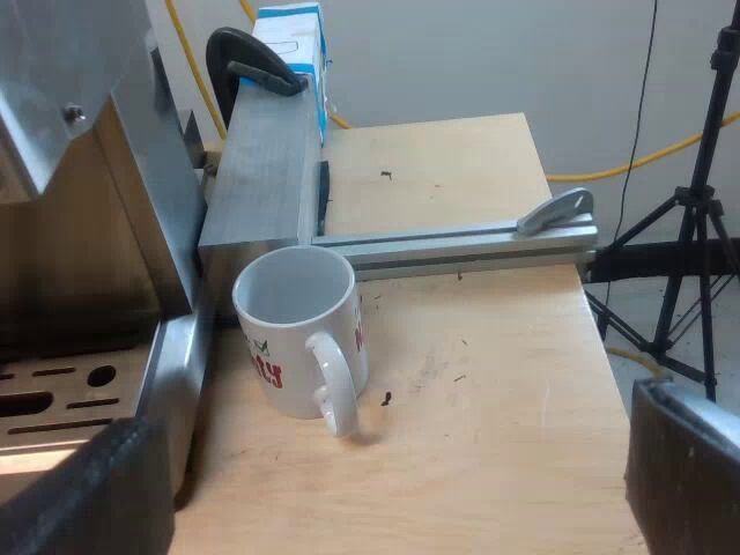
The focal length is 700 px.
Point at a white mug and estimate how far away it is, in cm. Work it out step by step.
Pixel: (296, 301)
Edge pixels: (287, 247), (315, 416)
Apparent size = √((315 − 287)² + (416 − 247)²) = 171 px
Real size ≈ 12.0 cm
Depth = focal length × real size ÷ apparent size = 700 × 12.0 ÷ 171 = 49.1 cm
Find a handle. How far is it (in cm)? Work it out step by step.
Pixel: (335, 398)
Edge pixels: (318, 332), (344, 435)
Apparent size = √((344 − 318)² + (435 − 332)²) = 106 px
Real size ≈ 6.9 cm
Depth = focal length × real size ÷ apparent size = 700 × 6.9 ÷ 106 = 45.6 cm
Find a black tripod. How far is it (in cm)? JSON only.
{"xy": [697, 199], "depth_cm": 120.1}
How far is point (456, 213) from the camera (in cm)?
67.5
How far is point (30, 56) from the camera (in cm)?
33.3
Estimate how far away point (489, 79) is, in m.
1.298
